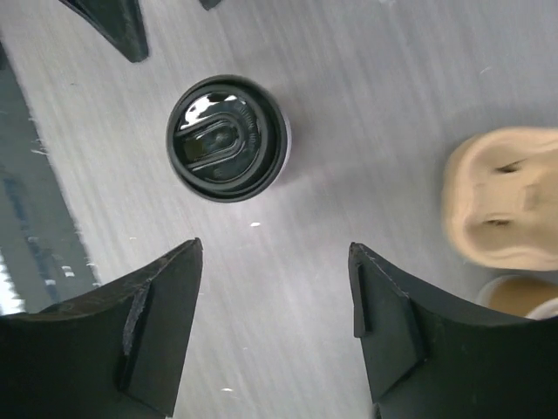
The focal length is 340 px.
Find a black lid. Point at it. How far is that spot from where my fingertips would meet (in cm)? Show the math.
Where the fingertips would meet: at (273, 250), depth: about 14.9 cm
Black lid: at (227, 130), depth: about 23.0 cm
Forward = object depth - fingertip depth = 23.0 - 14.9 = 8.1 cm
Right of the fingertips: about -3.3 cm
Down from the fingertips: about -7.1 cm
Straight-line distance = sqrt(forward^2 + right^2 + down^2) = sqrt(8.1^2 + (-3.3)^2 + (-7.1)^2) = 11.3 cm
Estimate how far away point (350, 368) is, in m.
0.350
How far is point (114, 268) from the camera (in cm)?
37.2
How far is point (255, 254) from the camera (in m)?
0.349
